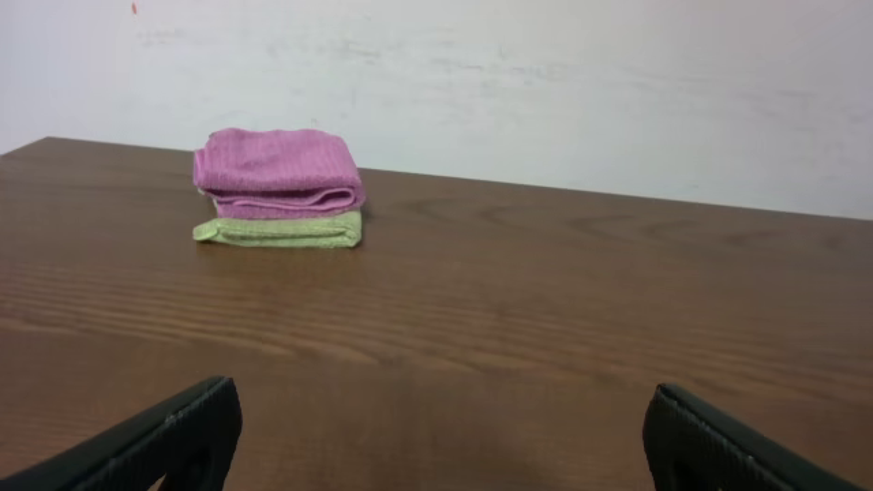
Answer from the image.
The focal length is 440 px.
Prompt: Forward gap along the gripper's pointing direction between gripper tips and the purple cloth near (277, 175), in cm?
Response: 34.4cm

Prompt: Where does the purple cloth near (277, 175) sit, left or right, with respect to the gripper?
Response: left

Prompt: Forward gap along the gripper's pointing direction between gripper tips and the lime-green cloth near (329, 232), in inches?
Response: 12.9in

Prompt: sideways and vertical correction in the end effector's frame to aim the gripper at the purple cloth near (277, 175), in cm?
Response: 15.7cm to the left, 5.5cm down

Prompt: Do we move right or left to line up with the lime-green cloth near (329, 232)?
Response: left

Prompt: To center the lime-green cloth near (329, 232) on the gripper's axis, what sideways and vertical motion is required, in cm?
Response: 10.9cm to the left, 10.8cm down

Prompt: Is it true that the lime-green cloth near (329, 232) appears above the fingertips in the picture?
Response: yes

